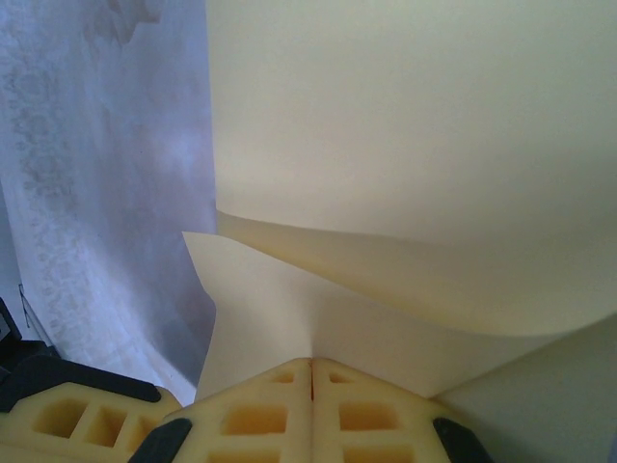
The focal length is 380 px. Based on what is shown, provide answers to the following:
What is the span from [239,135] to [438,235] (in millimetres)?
61

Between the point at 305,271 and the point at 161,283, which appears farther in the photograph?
the point at 161,283

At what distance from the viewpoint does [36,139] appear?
297 millimetres

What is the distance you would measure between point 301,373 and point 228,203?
0.176ft

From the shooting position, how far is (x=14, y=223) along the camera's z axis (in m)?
0.494

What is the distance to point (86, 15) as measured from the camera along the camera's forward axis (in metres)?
0.168

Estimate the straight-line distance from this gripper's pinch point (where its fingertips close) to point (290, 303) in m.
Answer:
0.019

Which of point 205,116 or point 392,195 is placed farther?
point 205,116

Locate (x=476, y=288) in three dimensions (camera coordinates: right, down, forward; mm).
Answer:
(27, 9, 62)

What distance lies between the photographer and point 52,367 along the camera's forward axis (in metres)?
0.110

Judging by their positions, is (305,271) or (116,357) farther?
(116,357)

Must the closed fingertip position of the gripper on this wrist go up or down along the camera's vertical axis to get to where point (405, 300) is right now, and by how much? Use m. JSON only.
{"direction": "up", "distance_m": 0.023}

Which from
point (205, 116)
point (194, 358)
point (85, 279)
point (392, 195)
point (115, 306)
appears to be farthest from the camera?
point (85, 279)

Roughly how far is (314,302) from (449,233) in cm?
3.9

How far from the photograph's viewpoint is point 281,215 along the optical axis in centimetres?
9.4

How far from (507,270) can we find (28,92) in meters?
0.352

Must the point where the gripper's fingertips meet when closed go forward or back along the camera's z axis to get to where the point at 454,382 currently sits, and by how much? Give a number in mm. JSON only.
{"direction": "back", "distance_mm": 25}

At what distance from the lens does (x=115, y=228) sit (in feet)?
0.631

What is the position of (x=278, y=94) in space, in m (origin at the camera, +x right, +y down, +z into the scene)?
(-0.007, -0.033, 0.087)

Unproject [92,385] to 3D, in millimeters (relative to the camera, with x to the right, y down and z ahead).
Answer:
(-63, 44, 110)

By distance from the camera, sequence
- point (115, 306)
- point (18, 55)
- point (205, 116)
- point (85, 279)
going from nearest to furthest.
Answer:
1. point (205, 116)
2. point (115, 306)
3. point (85, 279)
4. point (18, 55)

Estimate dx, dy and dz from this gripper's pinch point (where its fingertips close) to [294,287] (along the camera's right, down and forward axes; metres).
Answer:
(-0.004, -0.022, 0.003)

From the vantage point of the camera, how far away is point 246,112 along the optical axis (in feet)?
0.318

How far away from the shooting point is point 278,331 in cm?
10.5

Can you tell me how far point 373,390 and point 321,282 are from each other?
26mm

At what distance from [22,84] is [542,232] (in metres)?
0.372

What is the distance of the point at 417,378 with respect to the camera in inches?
2.90
